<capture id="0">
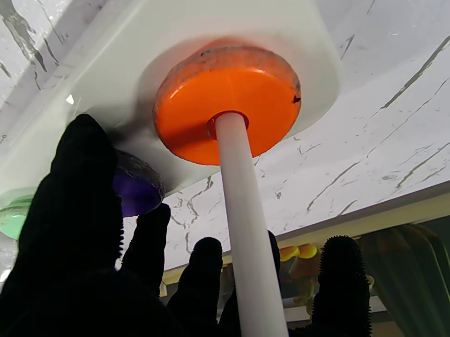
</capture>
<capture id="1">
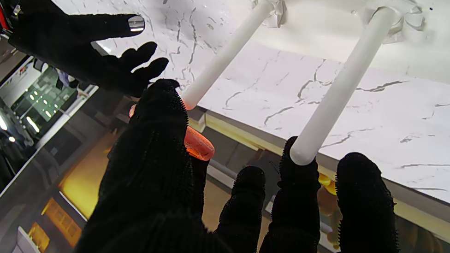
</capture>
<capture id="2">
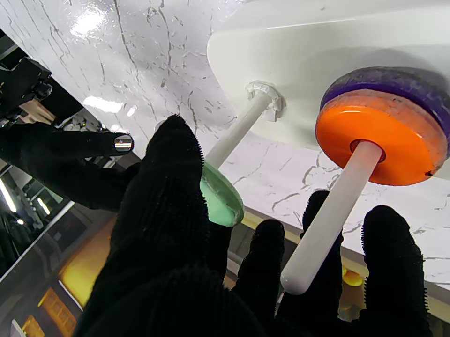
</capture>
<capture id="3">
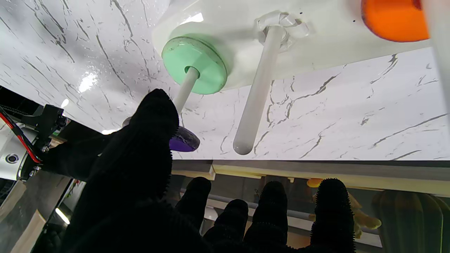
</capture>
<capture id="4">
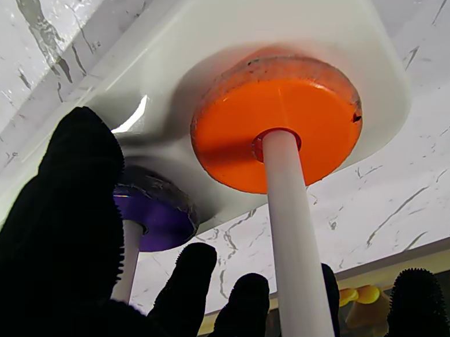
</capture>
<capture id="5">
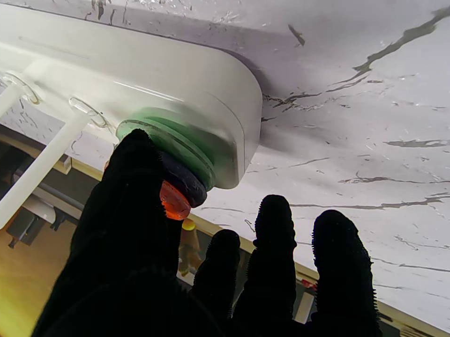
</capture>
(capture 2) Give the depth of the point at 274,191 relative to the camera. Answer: 36.9 centimeters
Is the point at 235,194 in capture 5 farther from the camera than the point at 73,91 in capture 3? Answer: no
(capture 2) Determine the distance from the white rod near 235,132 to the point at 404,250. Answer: 10.2 centimeters
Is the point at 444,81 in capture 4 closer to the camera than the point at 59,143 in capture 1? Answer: yes
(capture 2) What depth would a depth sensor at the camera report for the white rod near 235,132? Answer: 14.7 centimeters
